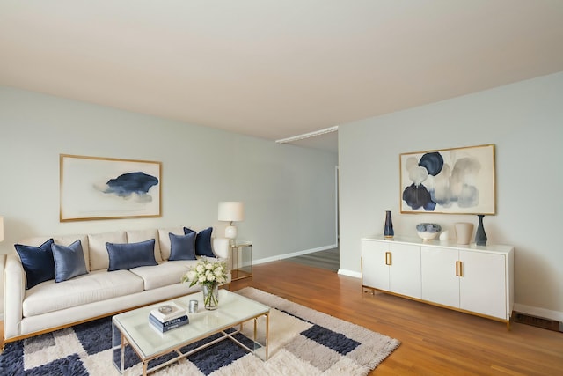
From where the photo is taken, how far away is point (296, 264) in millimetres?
5469

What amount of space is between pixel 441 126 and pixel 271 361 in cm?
337

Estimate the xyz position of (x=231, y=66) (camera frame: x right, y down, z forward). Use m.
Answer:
(-0.46, -1.13, 2.68)

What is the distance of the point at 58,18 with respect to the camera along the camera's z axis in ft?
6.45

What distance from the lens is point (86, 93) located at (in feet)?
11.0

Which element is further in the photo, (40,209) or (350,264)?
(350,264)

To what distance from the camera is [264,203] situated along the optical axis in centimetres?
571

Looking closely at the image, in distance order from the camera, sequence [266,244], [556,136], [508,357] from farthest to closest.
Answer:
[266,244], [556,136], [508,357]

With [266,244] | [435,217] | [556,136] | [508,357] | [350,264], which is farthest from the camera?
[266,244]

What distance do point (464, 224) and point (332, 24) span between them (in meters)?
2.60

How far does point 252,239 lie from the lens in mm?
5492

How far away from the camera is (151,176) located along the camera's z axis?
4.22m

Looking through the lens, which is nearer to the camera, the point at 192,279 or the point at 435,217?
the point at 192,279

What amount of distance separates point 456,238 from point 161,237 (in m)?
3.80

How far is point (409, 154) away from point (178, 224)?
3.60 meters

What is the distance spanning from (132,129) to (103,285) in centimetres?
218

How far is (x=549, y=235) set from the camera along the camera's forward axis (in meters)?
2.97

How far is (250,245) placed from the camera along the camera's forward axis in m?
4.69

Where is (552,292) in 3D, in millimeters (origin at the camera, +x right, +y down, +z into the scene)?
(2800, 1080, 2959)

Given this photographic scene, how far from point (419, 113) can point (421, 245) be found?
1.79 meters

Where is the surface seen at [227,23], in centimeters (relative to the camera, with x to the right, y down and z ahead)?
(-38, -117, 204)

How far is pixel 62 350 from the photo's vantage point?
2.38 m

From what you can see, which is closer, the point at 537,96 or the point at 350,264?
the point at 537,96
